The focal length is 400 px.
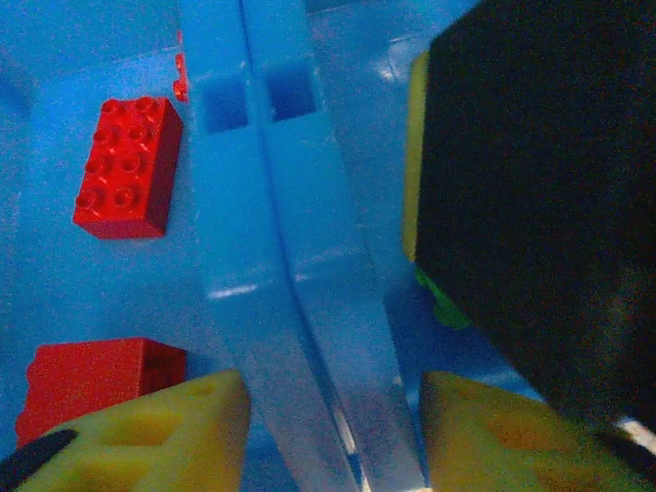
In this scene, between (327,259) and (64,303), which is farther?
(64,303)

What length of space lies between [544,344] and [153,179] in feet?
0.54

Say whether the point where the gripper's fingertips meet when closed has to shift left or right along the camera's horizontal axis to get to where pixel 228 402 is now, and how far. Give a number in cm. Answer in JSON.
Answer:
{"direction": "left", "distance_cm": 2.1}

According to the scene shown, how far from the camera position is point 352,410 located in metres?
0.07

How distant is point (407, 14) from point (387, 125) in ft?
0.24

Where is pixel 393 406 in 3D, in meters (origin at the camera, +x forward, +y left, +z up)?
(0.067, -0.011, -0.027)

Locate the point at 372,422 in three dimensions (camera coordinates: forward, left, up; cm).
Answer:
(6.9, -0.8, -3.1)

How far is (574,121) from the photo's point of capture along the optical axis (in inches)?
1.71

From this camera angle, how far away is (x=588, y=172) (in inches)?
1.68

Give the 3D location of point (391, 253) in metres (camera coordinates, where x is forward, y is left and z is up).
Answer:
(0.164, -0.026, -0.003)

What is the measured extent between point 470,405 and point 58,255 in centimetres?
18.6

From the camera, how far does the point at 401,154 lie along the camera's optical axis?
0.595ft

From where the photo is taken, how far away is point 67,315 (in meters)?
0.17

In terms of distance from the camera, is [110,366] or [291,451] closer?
[291,451]

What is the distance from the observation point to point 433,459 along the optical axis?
0.281 feet

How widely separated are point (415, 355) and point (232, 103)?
0.12 m

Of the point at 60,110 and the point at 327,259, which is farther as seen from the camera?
the point at 60,110

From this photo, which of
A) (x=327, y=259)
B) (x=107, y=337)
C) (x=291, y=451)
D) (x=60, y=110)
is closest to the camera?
(x=327, y=259)

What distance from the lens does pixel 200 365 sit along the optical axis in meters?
0.15

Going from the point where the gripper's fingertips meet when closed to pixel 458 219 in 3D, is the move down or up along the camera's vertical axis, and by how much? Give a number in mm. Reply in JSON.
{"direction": "up", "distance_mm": 38}

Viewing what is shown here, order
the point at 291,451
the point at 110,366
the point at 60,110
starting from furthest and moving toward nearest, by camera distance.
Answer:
the point at 60,110, the point at 110,366, the point at 291,451

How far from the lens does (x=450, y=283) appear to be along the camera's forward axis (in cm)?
6.5

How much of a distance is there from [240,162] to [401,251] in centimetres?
11.7

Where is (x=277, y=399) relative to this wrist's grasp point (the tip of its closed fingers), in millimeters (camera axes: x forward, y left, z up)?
(-31, 9, 10)

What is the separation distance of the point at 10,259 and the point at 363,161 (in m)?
0.17

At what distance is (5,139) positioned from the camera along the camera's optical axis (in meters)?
0.20

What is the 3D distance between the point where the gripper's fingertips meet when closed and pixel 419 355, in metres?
0.07
